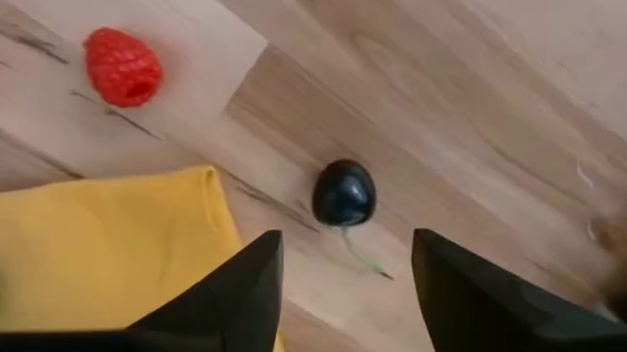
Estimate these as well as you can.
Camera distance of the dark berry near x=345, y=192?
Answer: 0.149 m
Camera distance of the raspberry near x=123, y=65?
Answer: 0.129 m
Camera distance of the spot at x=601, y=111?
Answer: 0.154 m
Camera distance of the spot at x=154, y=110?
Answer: 0.154 m
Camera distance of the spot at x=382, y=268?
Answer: 0.179 m
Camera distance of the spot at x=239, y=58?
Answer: 0.146 m
